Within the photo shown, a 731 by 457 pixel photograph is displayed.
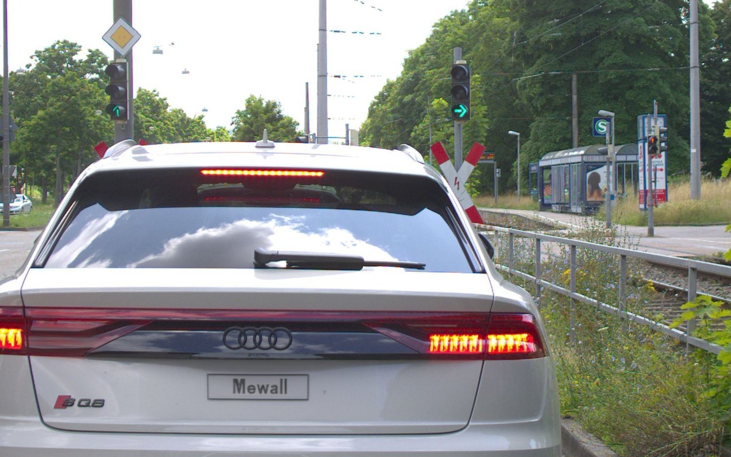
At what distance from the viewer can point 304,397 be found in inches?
180

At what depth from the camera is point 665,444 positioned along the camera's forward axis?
8.13 m

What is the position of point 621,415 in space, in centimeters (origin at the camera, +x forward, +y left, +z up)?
(834, -135, -98)

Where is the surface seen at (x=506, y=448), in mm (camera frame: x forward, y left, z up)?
(4602, -413, -638)

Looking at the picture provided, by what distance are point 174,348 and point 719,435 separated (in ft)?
13.0

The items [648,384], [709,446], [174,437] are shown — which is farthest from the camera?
[648,384]

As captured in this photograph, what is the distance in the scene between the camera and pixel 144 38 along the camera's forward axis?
872 inches

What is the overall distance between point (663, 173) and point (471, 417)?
50953 millimetres

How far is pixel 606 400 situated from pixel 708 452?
1.89 ft

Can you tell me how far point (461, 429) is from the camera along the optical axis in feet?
15.0

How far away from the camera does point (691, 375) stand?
27.4 ft

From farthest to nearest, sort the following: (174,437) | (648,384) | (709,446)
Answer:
1. (648,384)
2. (709,446)
3. (174,437)

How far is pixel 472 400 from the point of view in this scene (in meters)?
4.58

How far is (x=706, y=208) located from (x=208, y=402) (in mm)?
48731

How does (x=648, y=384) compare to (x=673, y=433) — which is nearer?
(x=673, y=433)

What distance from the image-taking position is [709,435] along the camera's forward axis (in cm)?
789

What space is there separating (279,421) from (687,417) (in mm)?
4075

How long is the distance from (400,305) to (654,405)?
149 inches

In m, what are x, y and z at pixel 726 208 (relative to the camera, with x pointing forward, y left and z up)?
(51.58, -11.86, 0.64)

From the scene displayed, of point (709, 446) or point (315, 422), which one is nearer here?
point (315, 422)

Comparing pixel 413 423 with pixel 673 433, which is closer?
pixel 413 423

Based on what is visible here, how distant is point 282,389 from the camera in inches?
178

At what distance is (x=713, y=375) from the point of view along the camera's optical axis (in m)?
8.44
